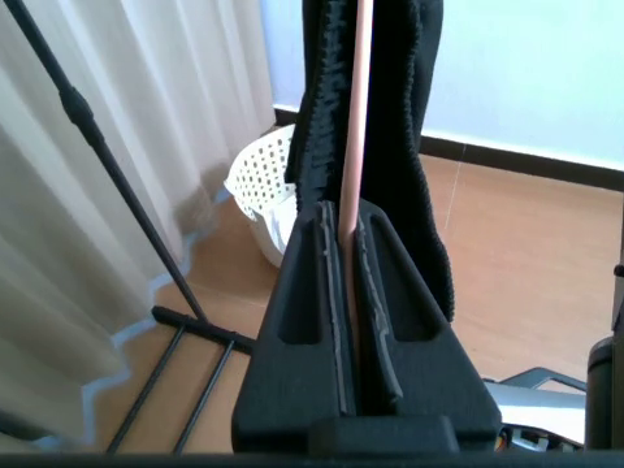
Depth reading at pixel (152,447)?
43 inches.
Tell me how far into the scene pixel (24,395) sits, measured from the camera.
37 inches.
Pixel (497,112) and pixel (103,443): which is further from the camera?
Pixel (497,112).
Checking: how far is pixel (24,395) from pixel (589,150)?
72 inches.
How far is pixel (497,112) located from pixel (103,443)?
63 inches.
In this picture, how far from the camera is pixel (602,213)?
57 inches.
Which one is farther, camera-wise: pixel (589,150) or pixel (37,282)?
Pixel (589,150).
If you measured straight from pixel (37,282) to pixel (602,213) with a ruler, what would you get?
67 inches.
